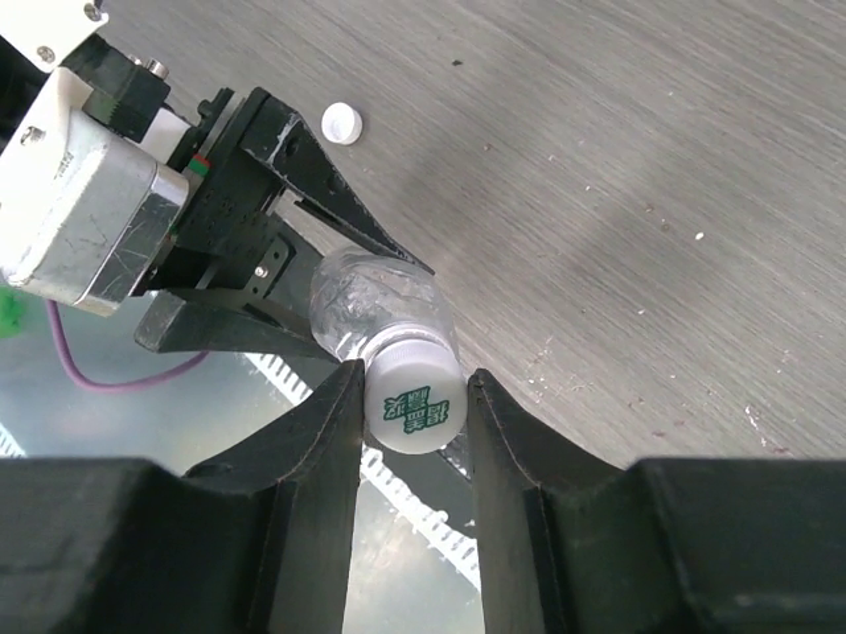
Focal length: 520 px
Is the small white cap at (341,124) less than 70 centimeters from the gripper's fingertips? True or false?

True.

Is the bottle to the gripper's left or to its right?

Left.

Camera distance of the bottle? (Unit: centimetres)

17.7 centimeters.

